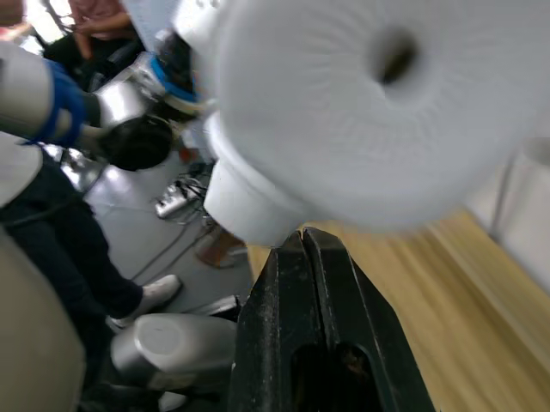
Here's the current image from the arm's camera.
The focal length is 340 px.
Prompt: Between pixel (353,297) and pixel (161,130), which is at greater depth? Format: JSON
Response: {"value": "pixel (161,130)"}

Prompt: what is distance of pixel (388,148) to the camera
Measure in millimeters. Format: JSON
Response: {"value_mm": 61}

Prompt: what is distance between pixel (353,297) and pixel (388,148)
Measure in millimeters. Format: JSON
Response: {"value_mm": 29}

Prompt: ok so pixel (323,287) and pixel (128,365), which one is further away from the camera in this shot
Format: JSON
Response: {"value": "pixel (128,365)"}

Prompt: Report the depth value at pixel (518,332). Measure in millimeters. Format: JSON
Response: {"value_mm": 325}

